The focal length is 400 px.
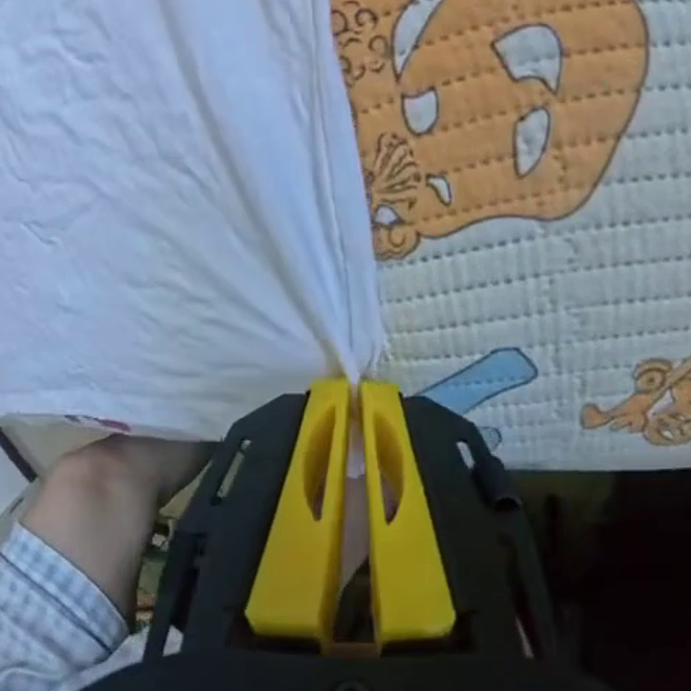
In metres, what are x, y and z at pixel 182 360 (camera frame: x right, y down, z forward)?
(-0.080, 0.006, 0.184)

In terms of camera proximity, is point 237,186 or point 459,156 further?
point 237,186

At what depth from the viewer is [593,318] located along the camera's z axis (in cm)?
10.5

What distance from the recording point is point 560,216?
0.10 metres

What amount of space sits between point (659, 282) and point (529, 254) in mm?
40

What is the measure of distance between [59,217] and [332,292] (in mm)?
146

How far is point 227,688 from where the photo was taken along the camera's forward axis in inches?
1.55

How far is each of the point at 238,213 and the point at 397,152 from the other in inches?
2.26

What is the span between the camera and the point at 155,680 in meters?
0.04

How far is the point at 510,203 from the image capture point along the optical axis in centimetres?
9.9

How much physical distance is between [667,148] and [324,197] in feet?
0.32

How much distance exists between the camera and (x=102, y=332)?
19.3 cm

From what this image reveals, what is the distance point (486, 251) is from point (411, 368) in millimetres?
48

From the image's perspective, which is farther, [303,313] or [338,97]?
[303,313]

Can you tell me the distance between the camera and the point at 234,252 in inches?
5.46

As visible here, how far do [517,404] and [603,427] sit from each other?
0.04 metres

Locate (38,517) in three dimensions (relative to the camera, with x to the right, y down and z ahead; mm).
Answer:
(-281, 146, 273)

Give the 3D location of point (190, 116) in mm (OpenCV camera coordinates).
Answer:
(-51, -77, 116)

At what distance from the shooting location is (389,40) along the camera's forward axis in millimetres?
87

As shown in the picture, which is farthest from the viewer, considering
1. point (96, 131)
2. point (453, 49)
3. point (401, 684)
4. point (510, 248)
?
point (96, 131)

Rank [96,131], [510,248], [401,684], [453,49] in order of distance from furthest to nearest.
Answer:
[96,131] → [510,248] → [453,49] → [401,684]

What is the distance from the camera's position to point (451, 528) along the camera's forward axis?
0.07 meters

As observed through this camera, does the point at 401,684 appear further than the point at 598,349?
No
